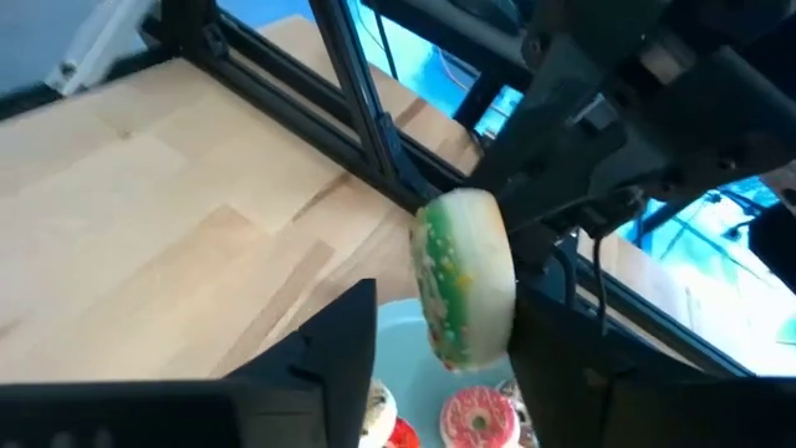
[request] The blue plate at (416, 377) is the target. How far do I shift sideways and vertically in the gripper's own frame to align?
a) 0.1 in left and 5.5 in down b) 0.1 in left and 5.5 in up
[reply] a) 0.1 in left and 5.5 in down
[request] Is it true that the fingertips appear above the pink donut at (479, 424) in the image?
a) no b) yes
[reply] b) yes
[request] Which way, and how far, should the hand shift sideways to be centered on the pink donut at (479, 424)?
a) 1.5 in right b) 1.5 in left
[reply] a) 1.5 in right
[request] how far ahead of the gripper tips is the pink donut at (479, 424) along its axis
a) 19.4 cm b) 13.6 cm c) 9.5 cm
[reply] c) 9.5 cm
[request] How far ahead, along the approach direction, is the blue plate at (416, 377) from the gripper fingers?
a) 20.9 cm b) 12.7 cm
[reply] b) 12.7 cm
